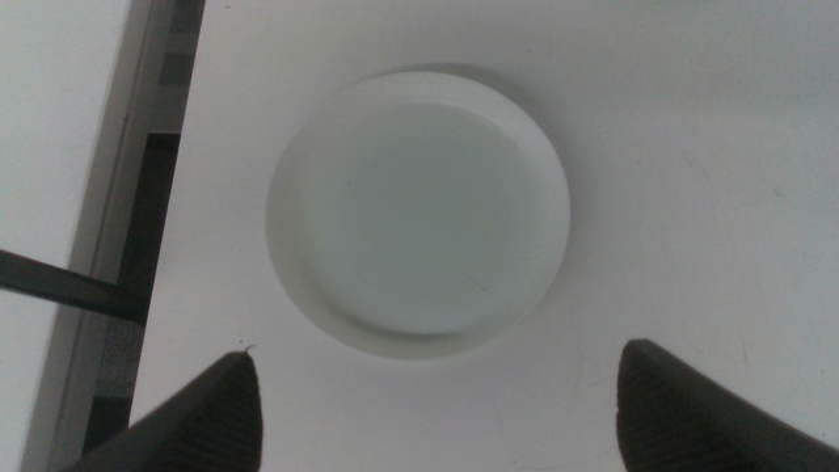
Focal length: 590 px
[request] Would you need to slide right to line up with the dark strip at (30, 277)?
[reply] No.
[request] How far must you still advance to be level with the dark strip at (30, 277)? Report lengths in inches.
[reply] 6.8
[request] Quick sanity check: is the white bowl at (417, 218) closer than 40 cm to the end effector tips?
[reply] Yes.
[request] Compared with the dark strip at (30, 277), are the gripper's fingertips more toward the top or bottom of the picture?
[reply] Bottom.
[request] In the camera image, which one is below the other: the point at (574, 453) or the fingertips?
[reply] The point at (574, 453).
